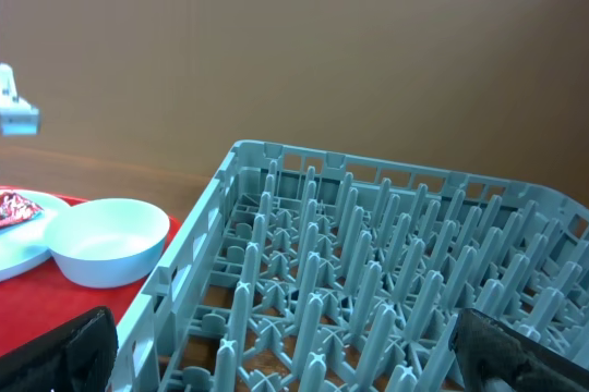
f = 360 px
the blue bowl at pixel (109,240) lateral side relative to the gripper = left
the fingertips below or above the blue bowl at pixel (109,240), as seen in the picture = below
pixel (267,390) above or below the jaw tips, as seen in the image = below
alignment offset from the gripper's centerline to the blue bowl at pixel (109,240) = 21 centimeters left and 15 centimeters down
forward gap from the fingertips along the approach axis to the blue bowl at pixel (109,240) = 27 centimeters
